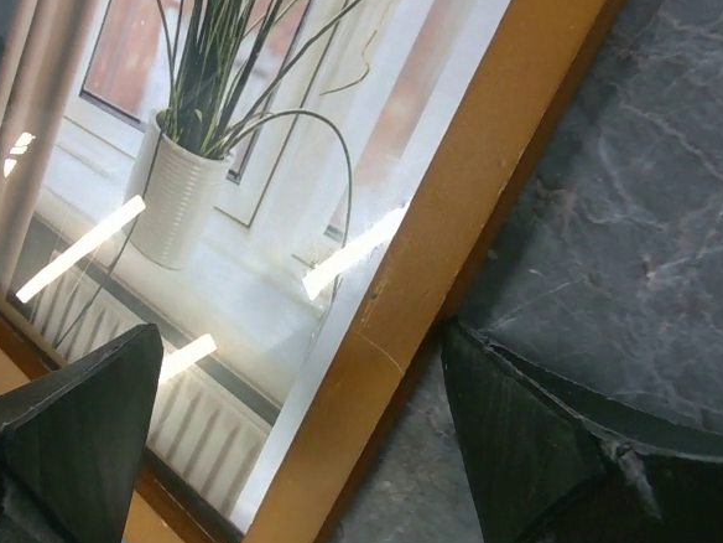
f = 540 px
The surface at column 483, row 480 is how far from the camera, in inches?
4.7
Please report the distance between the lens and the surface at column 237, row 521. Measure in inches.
7.2
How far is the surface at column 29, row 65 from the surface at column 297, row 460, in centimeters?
22.1
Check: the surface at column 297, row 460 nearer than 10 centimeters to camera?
nope
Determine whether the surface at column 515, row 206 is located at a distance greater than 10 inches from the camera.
nope
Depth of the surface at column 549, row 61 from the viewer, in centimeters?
12.6
